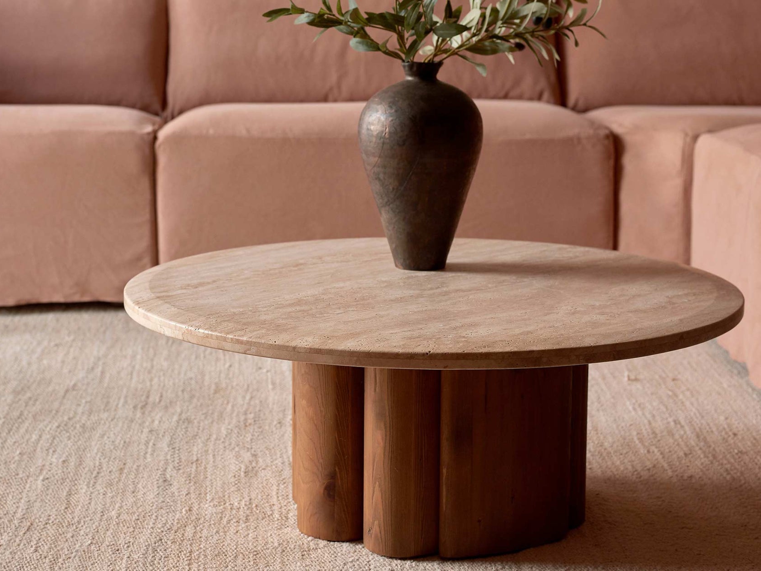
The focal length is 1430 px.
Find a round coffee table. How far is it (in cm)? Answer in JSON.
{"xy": [437, 374], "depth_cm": 212.2}
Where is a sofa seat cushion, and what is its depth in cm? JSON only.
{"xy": [334, 191], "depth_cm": 348.5}
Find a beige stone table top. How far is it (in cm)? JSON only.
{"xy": [433, 306], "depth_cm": 205.5}
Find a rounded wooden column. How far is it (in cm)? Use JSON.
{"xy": [401, 461], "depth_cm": 213.2}
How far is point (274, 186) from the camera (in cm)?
348.3
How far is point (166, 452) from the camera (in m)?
2.616
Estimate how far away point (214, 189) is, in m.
3.495
